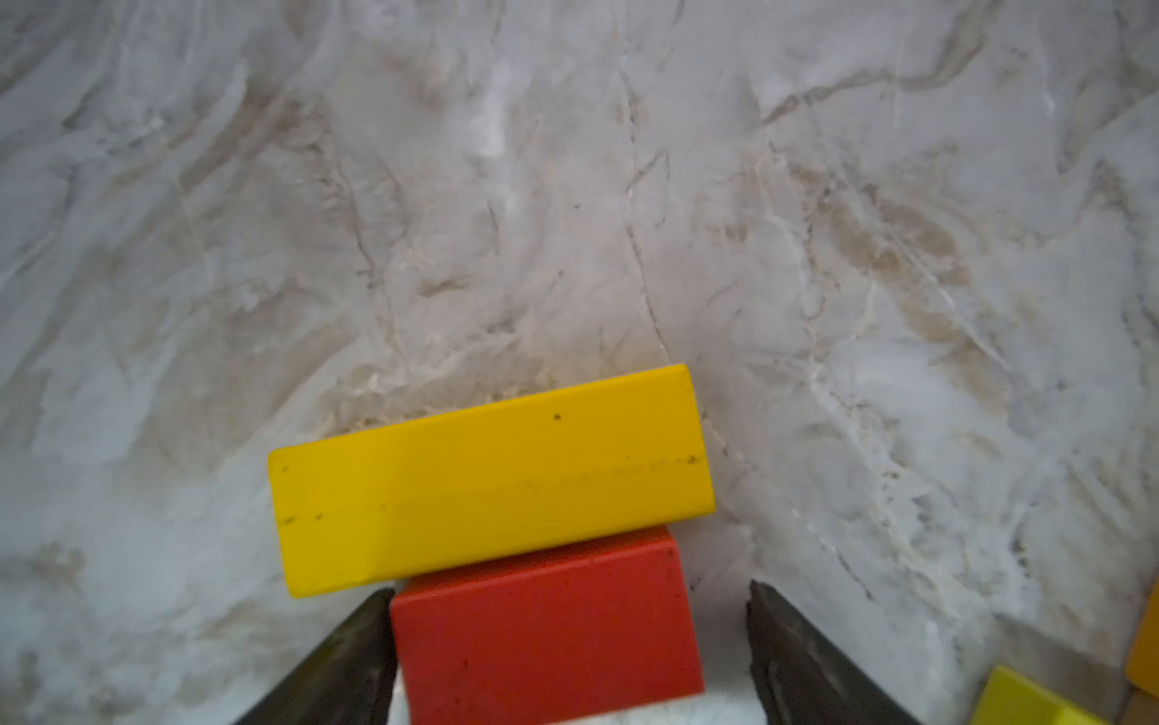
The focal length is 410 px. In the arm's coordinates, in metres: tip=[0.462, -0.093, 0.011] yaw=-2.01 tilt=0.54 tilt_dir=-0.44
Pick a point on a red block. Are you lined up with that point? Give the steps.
Red block: pixel (552, 628)
Going straight down, the gripper lands at: (572, 607)
Error right in the image ≈ -0.003 m
Error up in the image ≈ 0.005 m, after correcting for the viewing angle (in raw pixels, the point is below the landing spot)
Image right, in the arm's axes = (cos(yaw), sin(yaw)) = (cos(-2.01), sin(-2.01)) = (-0.425, -0.905)
Image up, in the arm's axes = (-sin(yaw), cos(yaw)) = (0.905, -0.425)
Move = error right × image right + error up × image up = -0.003 × (-0.425, -0.905) + 0.005 × (0.905, -0.425) = (0.006, 0.001) m
Goal = tip + move = (0.462, -0.093) + (0.006, 0.001) = (0.468, -0.092) m
Distance to move = √(0.006² + 0.001²) = 0.006 m
Lined up (within 0.02 m)? 0.006 < 0.02, so yes
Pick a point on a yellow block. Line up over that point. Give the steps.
Yellow block: pixel (491, 478)
Going straight down, the gripper lands at: (572, 607)
Error right in the image ≈ -0.017 m
Error up in the image ≈ 0.031 m
Image right, in the arm's axes = (cos(yaw), sin(yaw)) = (cos(-2.01), sin(-2.01)) = (-0.425, -0.905)
Image up, in the arm's axes = (-sin(yaw), cos(yaw)) = (0.905, -0.425)
Move = error right × image right + error up × image up = -0.017 × (-0.425, -0.905) + 0.031 × (0.905, -0.425) = (0.035, 0.002) m
Goal = tip + move = (0.462, -0.093) + (0.035, 0.002) = (0.497, -0.091) m
Distance to move = √(0.035² + 0.002²) = 0.035 m
Lined up to begin with (within 0.02 m)? 0.035 ≥ 0.02, so no
